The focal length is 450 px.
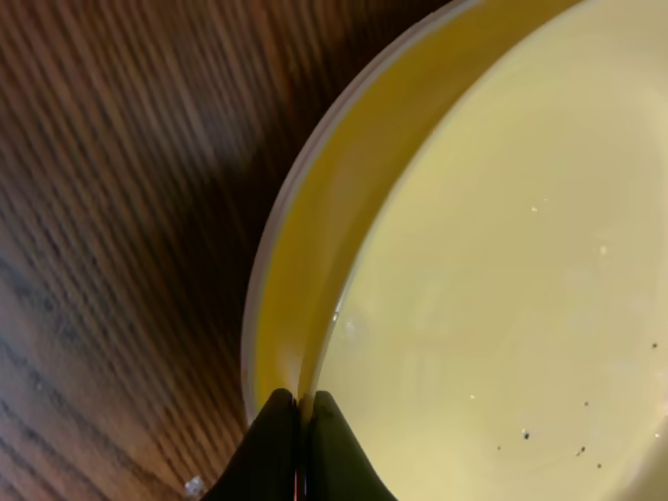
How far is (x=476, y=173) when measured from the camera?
11.7 cm

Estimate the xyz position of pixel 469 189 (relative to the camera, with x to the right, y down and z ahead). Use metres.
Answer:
(0.034, -0.015, 0.118)

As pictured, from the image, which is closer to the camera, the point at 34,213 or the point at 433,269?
the point at 34,213

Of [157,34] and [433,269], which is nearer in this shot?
[157,34]

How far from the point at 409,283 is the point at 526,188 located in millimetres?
42

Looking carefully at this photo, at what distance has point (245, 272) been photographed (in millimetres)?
122

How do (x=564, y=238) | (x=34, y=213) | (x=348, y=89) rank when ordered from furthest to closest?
(x=564, y=238) > (x=348, y=89) > (x=34, y=213)

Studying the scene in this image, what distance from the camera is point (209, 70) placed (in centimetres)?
10.5

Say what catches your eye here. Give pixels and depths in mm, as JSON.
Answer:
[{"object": "plate", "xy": [522, 237], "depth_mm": 131}]

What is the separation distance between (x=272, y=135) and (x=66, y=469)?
0.104 m

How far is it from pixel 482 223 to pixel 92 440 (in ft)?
0.391

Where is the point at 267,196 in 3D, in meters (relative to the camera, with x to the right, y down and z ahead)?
(-0.018, -0.014, 0.119)

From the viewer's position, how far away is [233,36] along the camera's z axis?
0.105 m

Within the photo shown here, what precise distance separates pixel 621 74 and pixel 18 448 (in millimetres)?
182

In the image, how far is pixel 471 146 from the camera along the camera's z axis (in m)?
0.112

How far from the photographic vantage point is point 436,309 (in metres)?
0.125

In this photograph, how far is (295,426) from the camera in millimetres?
81

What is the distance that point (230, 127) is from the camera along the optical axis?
111 millimetres
